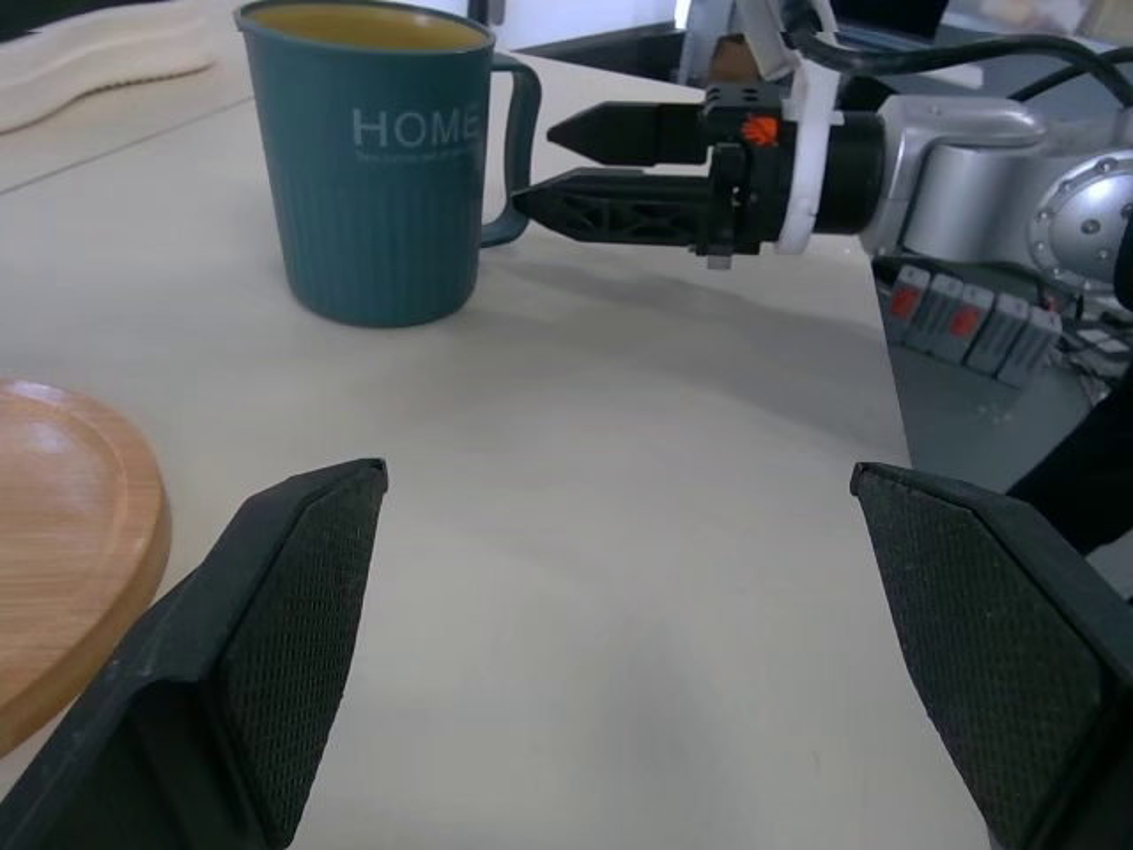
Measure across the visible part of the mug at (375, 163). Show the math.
Actual size: about 7.2 cm
Edges: (266, 163), (484, 163)
Size in the image = 484 - 266 = 218 px
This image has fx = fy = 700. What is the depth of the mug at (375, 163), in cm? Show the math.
Depth = focal length * actual size / size in the image = 700 * 7.2 / 218 = 23.1 cm
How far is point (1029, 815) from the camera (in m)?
0.065
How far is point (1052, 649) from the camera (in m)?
0.063
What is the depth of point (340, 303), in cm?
25.2
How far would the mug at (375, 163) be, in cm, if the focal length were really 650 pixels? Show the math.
Depth = focal length * actual size / size in the image = 650 * 7.2 / 218 = 21.5 cm
